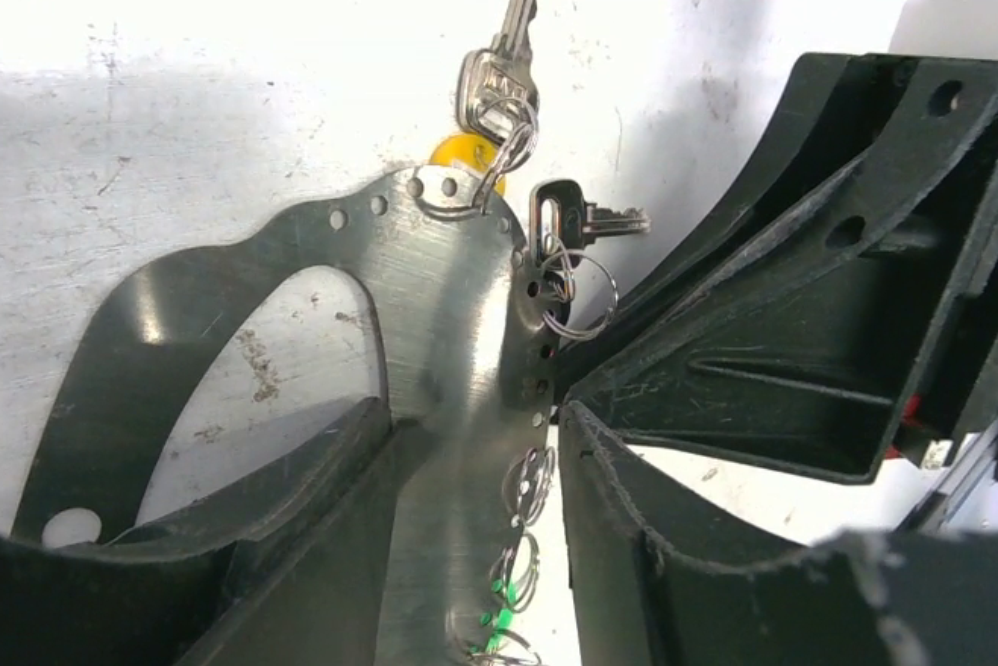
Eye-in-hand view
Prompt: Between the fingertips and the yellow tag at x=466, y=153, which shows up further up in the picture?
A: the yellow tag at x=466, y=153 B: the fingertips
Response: A

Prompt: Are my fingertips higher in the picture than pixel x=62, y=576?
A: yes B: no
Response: A

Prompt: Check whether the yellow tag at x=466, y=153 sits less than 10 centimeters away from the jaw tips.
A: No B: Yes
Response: B

